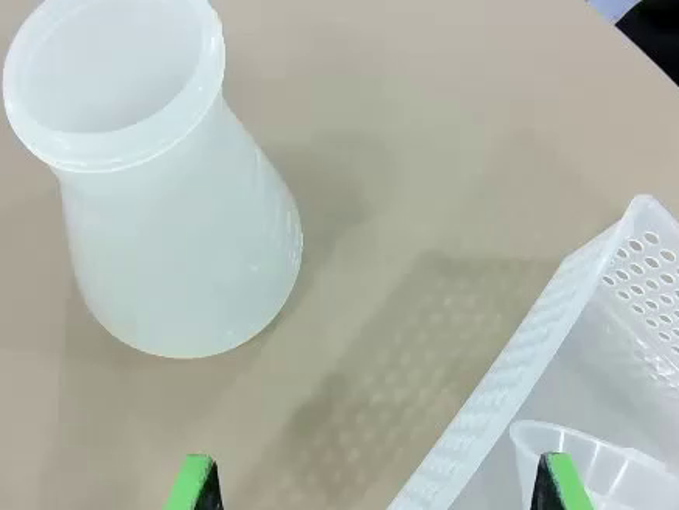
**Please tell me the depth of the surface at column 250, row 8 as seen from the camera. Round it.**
The camera sees the surface at column 250, row 8 at a depth of 12in.

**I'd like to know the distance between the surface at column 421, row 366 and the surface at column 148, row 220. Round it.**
As the crow flies, the surface at column 421, row 366 to the surface at column 148, row 220 is 7in.

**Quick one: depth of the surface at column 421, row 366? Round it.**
The surface at column 421, row 366 has a depth from the camera of 11in.

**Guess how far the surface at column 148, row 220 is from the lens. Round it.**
The depth of the surface at column 148, row 220 is 5in.

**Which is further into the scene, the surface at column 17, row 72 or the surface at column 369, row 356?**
As for the surface at column 17, row 72 and the surface at column 369, row 356, the farther away is the surface at column 369, row 356.

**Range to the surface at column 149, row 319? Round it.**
The estimated depth of the surface at column 149, row 319 from the camera is 8in.

